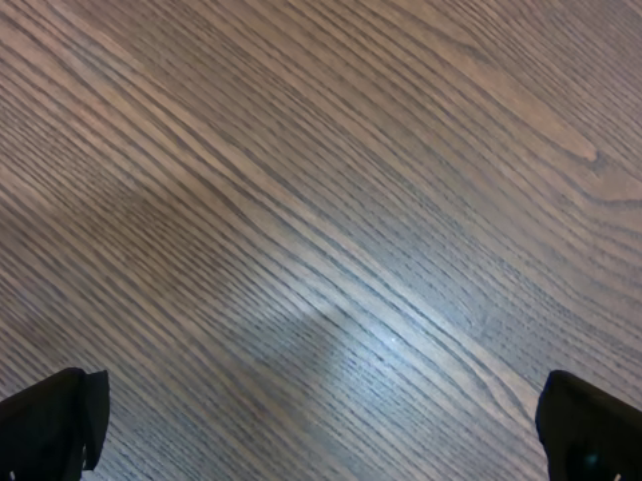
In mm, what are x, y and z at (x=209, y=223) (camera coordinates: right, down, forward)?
(-47, -7, 183)

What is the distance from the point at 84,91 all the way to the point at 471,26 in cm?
19.1

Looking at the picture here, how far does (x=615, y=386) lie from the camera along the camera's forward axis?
21.0cm

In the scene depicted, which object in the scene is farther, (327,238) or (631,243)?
(631,243)

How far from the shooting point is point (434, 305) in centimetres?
19.7

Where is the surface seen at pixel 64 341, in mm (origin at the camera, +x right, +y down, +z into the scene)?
(-99, 39, 164)

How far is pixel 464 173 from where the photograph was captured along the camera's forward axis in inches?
8.35

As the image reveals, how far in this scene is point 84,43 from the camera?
0.185 metres

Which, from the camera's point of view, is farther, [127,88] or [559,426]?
[127,88]

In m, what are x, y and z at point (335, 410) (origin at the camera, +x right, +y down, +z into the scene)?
(0.006, 0.071, 0.181)

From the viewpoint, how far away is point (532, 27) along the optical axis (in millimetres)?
235

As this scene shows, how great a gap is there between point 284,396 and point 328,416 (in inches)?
0.80

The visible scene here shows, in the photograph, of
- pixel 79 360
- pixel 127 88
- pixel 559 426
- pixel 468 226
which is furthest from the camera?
pixel 468 226

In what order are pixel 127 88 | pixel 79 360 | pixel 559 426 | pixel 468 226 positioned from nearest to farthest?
pixel 559 426
pixel 79 360
pixel 127 88
pixel 468 226

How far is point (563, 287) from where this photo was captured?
8.37 inches

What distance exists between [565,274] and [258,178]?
0.154m

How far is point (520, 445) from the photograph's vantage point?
19.5 centimetres

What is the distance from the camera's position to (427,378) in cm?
19.1

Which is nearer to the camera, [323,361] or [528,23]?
[323,361]

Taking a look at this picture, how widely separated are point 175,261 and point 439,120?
0.140 m

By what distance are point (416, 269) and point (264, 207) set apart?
7.4 cm

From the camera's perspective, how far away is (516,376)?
20.0 cm

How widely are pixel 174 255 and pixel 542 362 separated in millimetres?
173
